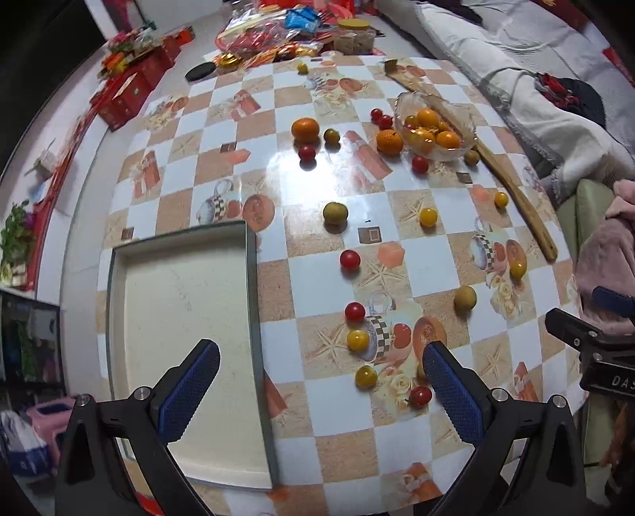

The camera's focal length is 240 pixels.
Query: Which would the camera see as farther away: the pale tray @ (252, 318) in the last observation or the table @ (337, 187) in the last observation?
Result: the table
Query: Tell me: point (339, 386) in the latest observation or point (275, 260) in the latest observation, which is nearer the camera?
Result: point (339, 386) in the latest observation
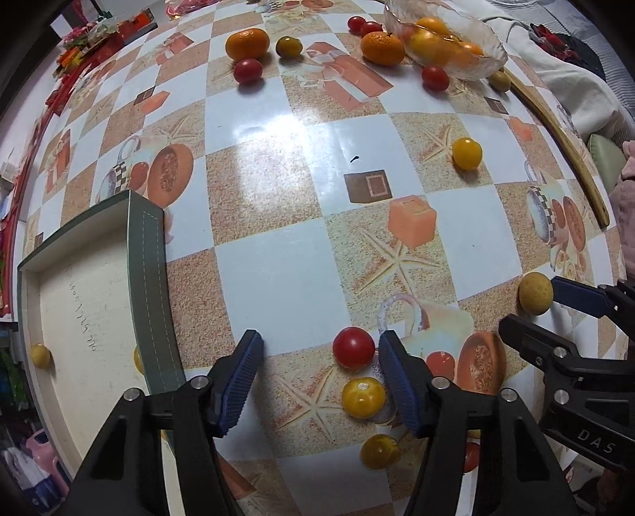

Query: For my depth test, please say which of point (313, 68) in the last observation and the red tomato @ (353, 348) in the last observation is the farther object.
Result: point (313, 68) in the last observation
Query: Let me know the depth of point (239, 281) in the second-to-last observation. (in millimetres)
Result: 260 millimeters
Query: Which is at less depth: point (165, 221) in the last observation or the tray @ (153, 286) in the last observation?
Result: the tray @ (153, 286) in the last observation
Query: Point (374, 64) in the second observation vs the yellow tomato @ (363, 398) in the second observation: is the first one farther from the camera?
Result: yes
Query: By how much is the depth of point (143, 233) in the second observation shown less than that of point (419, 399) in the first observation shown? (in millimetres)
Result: 99 millimeters
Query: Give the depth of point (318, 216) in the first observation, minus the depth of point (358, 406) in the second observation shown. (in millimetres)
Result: 176 millimeters
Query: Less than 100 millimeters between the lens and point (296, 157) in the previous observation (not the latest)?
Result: no
